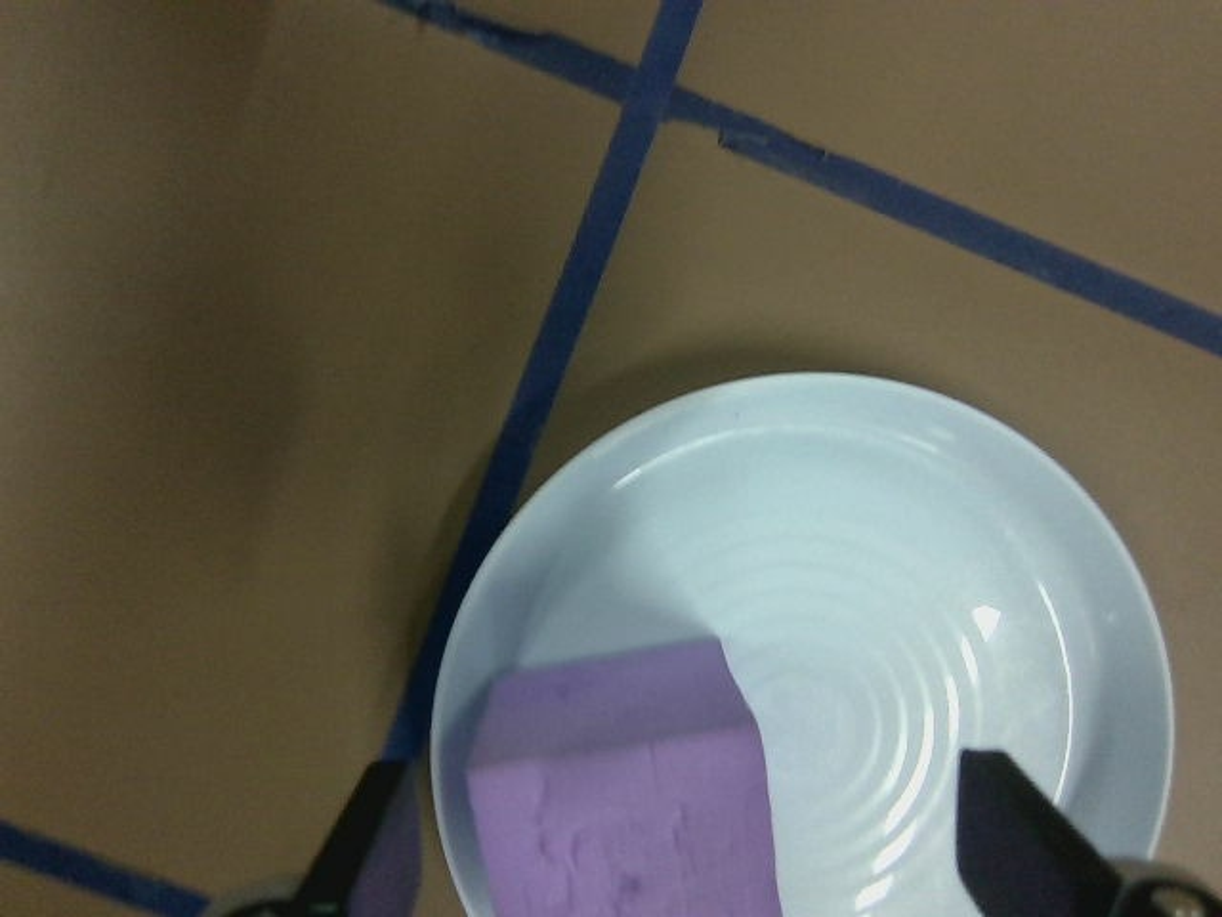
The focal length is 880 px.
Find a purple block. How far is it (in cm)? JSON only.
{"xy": [621, 782], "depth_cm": 18.3}
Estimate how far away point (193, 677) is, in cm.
23.8
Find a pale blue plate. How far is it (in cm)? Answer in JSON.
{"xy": [995, 497], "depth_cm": 23.7}
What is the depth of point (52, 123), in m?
0.226
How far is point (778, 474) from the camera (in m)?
0.237
